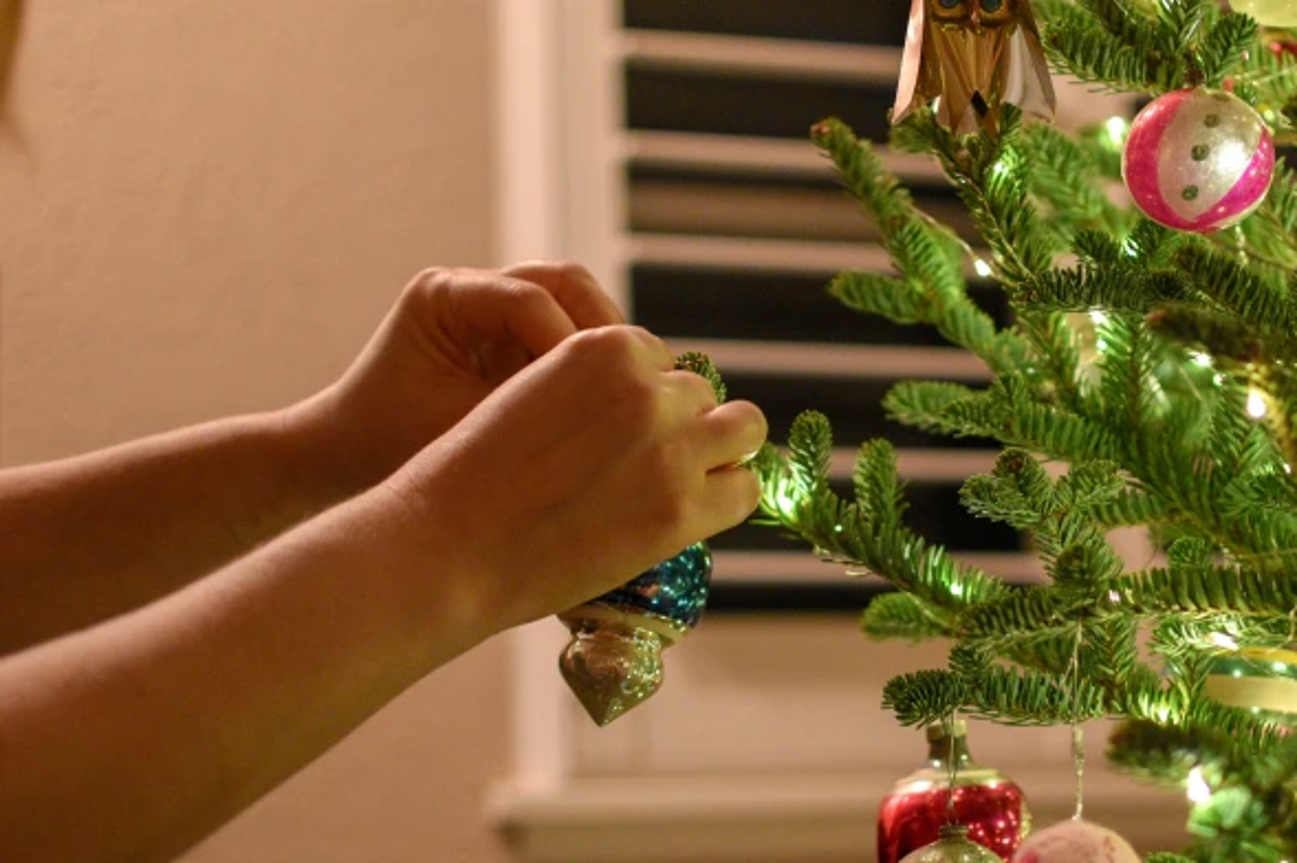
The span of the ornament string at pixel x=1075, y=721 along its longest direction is 6.8 cm.
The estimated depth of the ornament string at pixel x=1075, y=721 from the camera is 86.3 cm.
